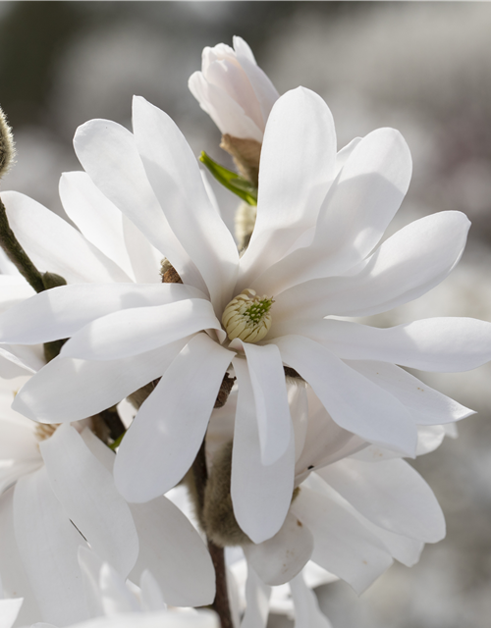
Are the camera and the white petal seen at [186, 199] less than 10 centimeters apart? No.
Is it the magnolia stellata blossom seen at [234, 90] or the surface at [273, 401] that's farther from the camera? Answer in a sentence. I think the magnolia stellata blossom seen at [234, 90].
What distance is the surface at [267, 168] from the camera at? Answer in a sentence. The camera is 15.4 centimeters from the surface at [267, 168].
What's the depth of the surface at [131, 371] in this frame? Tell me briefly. About 14.8 centimeters.
